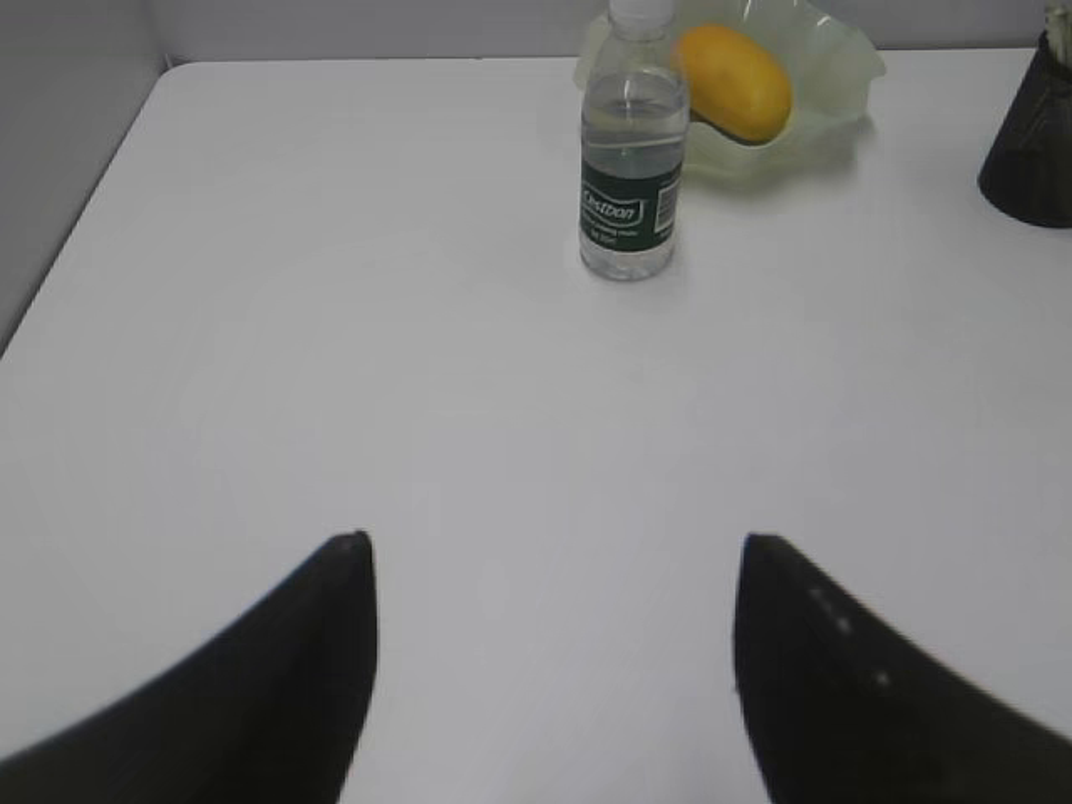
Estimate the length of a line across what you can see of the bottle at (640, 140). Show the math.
Actual size ≈ 5.6 cm
Opposite edges: (581, 139), (683, 141)
Size in the image = √((683 - 581)² + (141 - 139)²) = 102 px
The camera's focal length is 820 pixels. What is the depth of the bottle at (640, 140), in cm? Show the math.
Depth = focal length × actual size / size in the image = 820 × 5.6 / 102 = 45.0 cm
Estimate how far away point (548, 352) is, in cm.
47.1
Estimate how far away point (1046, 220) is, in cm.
53.6
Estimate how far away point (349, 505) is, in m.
0.405
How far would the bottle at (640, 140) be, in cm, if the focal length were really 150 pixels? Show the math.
Depth = focal length × actual size / size in the image = 150 × 5.6 / 102 = 8.2 cm
